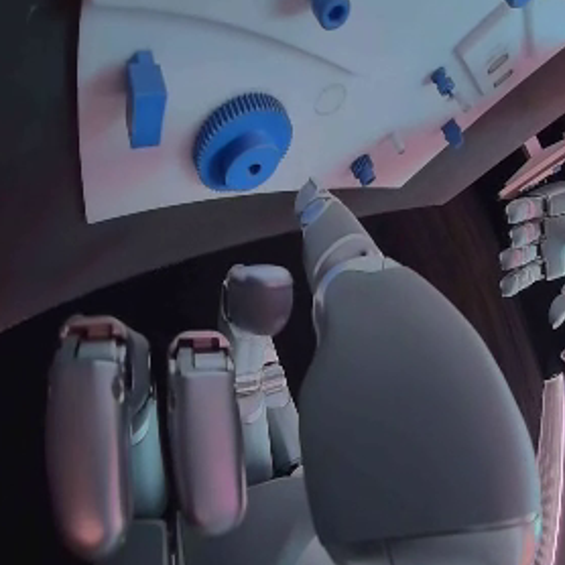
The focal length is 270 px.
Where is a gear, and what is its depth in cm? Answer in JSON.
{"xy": [242, 141], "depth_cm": 13.1}
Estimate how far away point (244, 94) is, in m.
0.122
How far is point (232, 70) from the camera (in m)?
0.105
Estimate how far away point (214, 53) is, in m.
0.092
